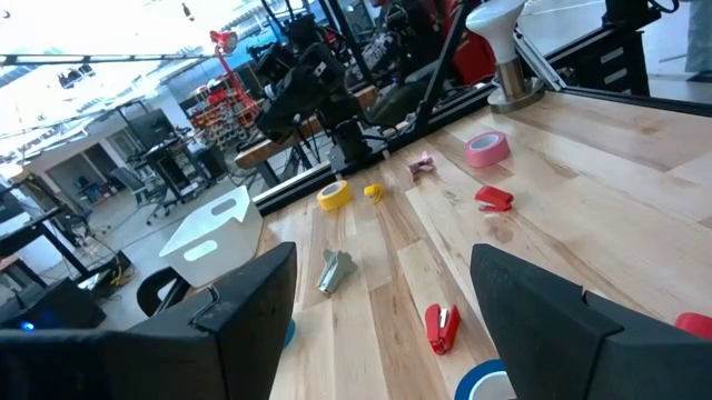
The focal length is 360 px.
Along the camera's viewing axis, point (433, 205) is 489 millimeters out.
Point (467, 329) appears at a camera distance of 290 millimeters.
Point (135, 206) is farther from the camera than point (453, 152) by 4242 millimeters.
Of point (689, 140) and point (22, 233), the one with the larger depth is point (22, 233).
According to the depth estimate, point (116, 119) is 4434 millimeters from the camera.
